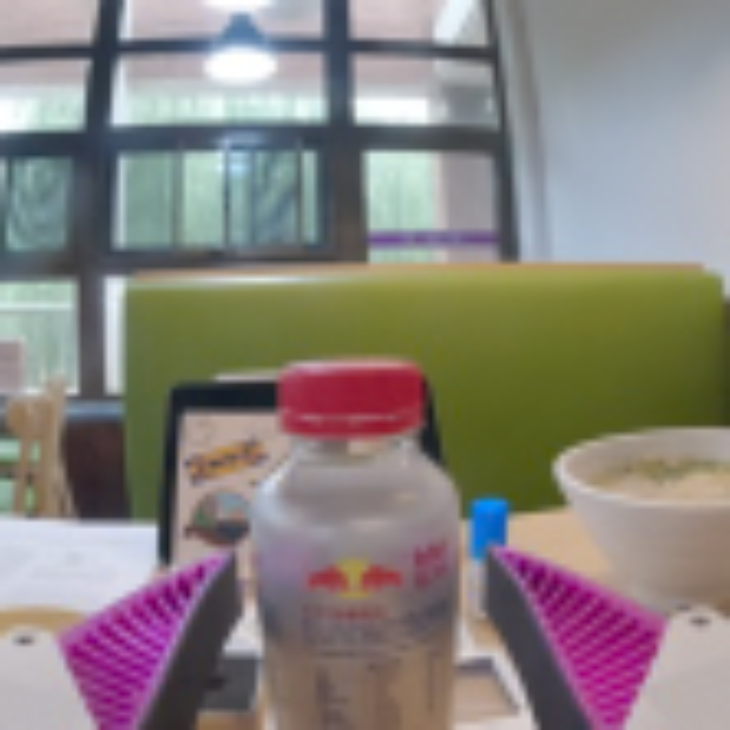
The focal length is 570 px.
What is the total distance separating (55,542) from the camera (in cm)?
47.3

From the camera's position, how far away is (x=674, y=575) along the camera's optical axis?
282 millimetres

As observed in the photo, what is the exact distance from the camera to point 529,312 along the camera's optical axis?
1.087 metres

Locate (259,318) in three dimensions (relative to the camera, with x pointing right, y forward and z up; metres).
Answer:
(-0.196, 1.058, 0.085)

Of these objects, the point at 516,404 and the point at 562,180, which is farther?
the point at 562,180

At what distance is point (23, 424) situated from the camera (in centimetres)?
140.1

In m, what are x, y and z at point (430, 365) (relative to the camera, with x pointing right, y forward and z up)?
(0.123, 1.072, 0.000)

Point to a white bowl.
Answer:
(693, 503)

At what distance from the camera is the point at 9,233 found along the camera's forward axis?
8.399 feet

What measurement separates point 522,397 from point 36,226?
8.729 ft

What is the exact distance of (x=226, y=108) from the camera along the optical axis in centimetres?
282.4

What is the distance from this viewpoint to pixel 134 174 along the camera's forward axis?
2.739 m

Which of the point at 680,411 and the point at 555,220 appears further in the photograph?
the point at 555,220

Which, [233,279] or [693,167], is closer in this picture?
[233,279]

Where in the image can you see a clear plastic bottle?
[351, 588]

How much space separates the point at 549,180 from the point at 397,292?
2112 millimetres

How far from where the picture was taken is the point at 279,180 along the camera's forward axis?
2904mm

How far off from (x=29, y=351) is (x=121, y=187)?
1.001 meters

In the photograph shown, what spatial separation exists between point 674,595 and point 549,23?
115.99 inches
